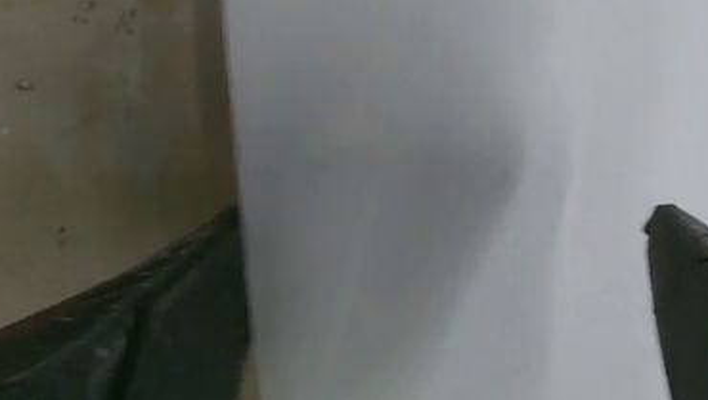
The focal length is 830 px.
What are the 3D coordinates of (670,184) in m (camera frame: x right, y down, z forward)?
(0.087, -0.004, 0.219)

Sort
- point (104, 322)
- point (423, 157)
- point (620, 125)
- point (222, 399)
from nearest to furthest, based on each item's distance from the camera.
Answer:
point (104, 322)
point (222, 399)
point (423, 157)
point (620, 125)

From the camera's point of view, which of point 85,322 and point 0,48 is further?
point 0,48

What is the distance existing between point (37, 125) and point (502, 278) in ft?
0.336

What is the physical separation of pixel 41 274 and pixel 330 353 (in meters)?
0.056

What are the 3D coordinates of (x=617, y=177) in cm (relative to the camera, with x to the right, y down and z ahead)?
(6.7, -0.6, 20.6)

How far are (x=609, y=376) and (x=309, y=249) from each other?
10.0 centimetres

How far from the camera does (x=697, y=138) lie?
22.0 centimetres

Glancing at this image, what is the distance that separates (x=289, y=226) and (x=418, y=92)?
37mm

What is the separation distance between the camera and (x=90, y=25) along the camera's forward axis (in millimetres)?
143

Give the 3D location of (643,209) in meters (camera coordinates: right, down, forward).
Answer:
(0.078, 0.003, 0.215)

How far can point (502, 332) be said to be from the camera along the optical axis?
0.634 ft

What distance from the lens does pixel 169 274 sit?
0.375 ft

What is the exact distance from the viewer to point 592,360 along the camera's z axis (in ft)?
0.699

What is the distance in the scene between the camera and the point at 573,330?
0.678ft

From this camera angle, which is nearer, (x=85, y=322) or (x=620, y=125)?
(x=85, y=322)

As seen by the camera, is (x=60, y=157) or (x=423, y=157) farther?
(x=423, y=157)

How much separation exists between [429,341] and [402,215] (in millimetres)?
30

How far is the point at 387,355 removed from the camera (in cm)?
17.9

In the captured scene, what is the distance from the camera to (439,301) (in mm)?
182

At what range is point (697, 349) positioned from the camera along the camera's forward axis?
0.116 meters

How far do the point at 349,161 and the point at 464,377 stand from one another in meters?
0.059

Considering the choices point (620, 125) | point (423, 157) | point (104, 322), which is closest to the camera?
point (104, 322)
